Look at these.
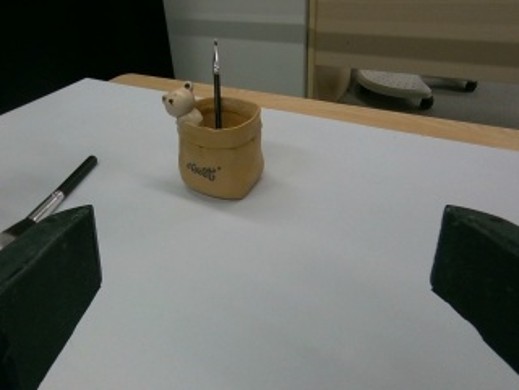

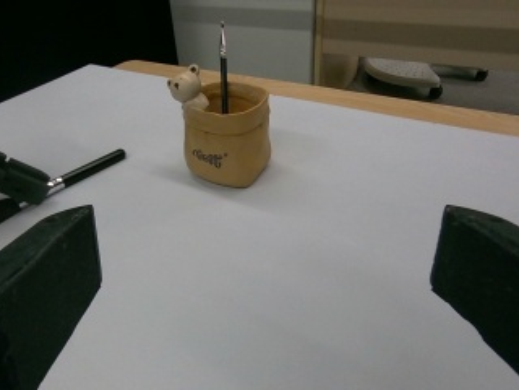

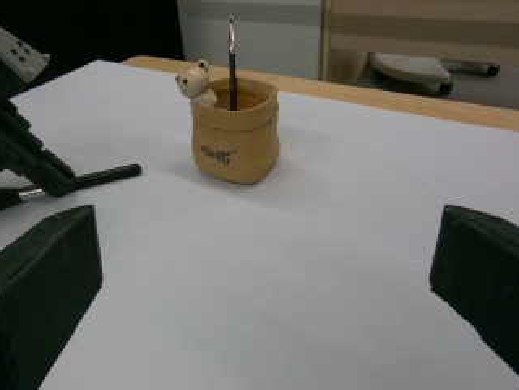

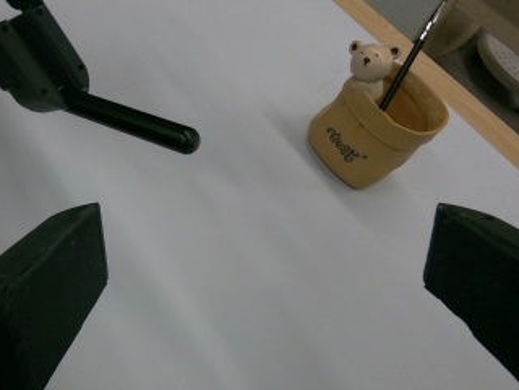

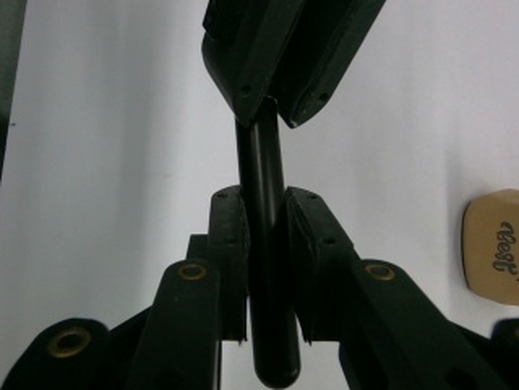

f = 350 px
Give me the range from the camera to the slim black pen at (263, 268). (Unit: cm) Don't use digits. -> eight centimetres
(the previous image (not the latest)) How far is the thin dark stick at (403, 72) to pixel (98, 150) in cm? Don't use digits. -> twenty-four centimetres
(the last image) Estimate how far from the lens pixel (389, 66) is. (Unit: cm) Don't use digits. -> twenty-six centimetres
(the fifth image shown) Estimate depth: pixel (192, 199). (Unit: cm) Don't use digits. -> eighteen centimetres
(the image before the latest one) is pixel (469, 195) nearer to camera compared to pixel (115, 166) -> nope
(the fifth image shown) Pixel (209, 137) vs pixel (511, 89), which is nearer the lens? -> pixel (209, 137)
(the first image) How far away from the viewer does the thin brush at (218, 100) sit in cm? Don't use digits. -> thirty-four centimetres
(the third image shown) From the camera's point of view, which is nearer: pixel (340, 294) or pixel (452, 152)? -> pixel (340, 294)
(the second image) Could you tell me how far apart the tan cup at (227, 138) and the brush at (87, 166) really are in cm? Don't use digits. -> seventeen centimetres
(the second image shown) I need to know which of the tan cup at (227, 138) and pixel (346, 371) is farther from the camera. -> the tan cup at (227, 138)
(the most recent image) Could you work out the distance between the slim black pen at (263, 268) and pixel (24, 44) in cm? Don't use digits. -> sixteen centimetres
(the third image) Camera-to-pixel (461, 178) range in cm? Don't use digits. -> thirty-two centimetres
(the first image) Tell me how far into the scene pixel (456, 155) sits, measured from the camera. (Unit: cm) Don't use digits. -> thirty-eight centimetres
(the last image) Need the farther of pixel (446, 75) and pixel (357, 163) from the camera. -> pixel (446, 75)
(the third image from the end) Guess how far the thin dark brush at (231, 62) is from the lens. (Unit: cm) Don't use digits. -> thirty-three centimetres
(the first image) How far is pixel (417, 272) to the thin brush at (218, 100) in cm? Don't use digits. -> twenty-three centimetres
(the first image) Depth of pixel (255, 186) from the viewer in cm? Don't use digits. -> thirty-six centimetres
